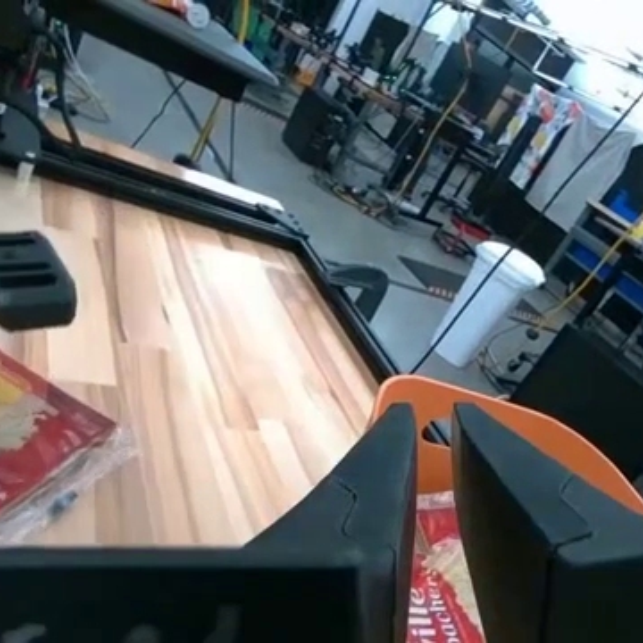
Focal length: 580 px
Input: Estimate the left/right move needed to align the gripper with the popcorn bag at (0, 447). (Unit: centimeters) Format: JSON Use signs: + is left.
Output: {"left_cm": 20.7}
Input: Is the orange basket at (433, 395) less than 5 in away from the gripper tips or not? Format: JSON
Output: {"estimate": false}
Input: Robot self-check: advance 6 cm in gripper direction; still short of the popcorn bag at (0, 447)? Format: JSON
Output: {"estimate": true}
